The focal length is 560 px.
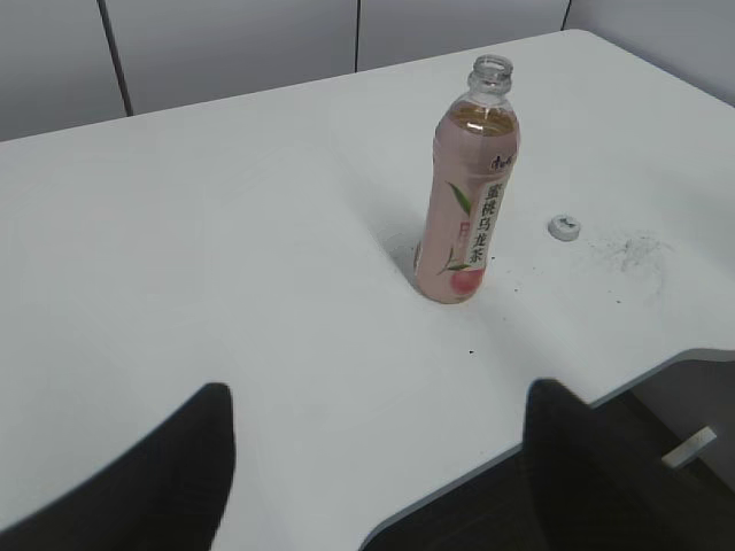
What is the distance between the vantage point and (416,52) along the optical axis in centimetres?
93.9

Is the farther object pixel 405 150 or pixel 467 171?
pixel 405 150

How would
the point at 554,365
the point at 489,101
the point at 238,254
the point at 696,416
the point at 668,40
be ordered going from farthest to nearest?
the point at 696,416 → the point at 668,40 → the point at 238,254 → the point at 554,365 → the point at 489,101

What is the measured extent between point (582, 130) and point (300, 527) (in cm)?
58.4

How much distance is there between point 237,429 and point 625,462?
1.170ft

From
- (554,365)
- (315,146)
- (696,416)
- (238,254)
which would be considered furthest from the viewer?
(696,416)

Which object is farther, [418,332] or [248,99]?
[248,99]

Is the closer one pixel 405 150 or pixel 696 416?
pixel 405 150

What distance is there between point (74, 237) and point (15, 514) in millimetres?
263

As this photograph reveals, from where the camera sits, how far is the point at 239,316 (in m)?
0.482

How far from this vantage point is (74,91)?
71.4 cm

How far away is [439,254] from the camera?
1.540 ft

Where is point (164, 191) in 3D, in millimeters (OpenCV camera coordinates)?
(-213, -69, 597)

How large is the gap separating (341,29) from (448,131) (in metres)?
0.514

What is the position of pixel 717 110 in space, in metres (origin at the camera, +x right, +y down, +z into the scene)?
(0.473, -0.198, 0.772)

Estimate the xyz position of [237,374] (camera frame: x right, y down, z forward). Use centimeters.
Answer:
(-10.1, 9.2, 44.0)

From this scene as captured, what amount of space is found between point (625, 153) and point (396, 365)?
1.410 feet

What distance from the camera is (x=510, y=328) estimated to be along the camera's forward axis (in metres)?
0.486

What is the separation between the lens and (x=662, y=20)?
0.862 m

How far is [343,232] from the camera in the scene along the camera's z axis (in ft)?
1.848

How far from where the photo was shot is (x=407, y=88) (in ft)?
2.566

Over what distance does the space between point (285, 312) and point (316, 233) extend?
4.12 inches

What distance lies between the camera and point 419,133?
0.701 metres
